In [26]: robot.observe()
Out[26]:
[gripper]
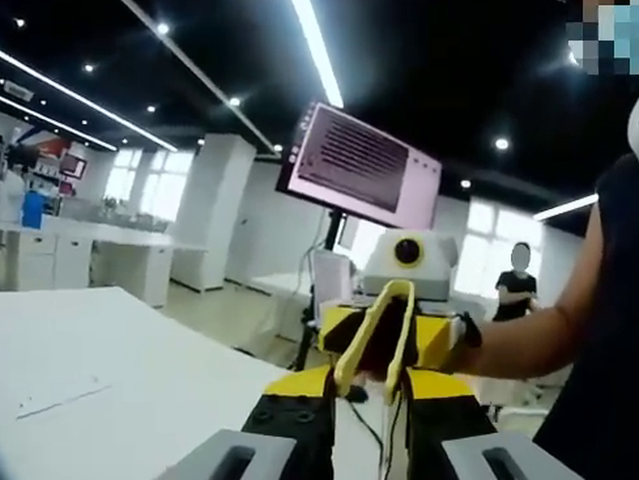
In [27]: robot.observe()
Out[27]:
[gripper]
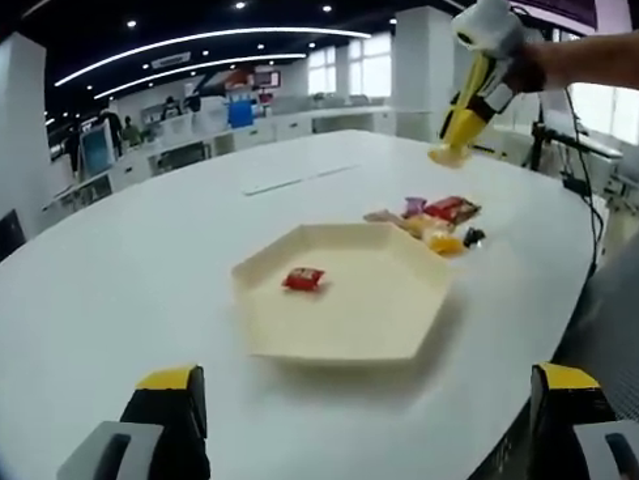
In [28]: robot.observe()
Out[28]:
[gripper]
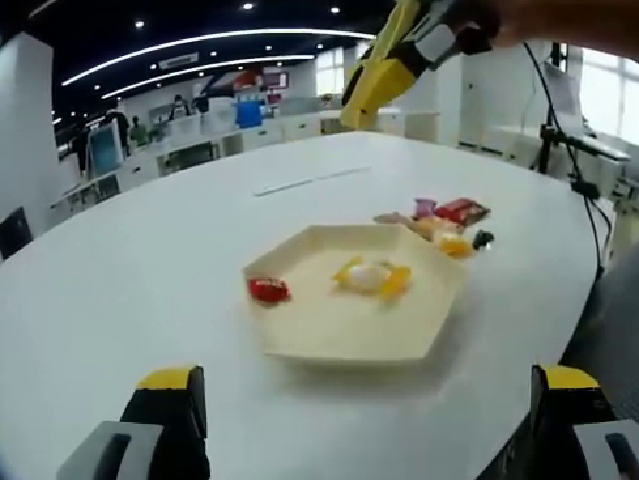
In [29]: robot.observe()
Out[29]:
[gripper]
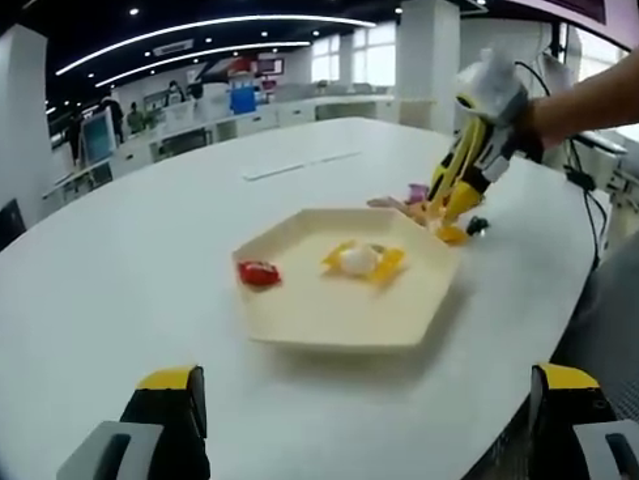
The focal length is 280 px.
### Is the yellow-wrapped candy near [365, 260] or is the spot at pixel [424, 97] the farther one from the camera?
spot at pixel [424, 97]

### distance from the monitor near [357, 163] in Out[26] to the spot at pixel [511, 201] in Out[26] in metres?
4.43

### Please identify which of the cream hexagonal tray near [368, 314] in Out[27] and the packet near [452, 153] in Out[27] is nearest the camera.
cream hexagonal tray

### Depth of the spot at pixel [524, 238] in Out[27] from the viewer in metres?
0.33

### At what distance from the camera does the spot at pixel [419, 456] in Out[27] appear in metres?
0.13

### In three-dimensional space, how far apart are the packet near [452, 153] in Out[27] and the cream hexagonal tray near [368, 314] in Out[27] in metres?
0.21

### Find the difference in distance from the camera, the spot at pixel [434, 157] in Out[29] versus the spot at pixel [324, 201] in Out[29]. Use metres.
0.20

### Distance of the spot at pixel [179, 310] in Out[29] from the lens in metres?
0.26

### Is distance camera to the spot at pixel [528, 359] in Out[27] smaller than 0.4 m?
yes

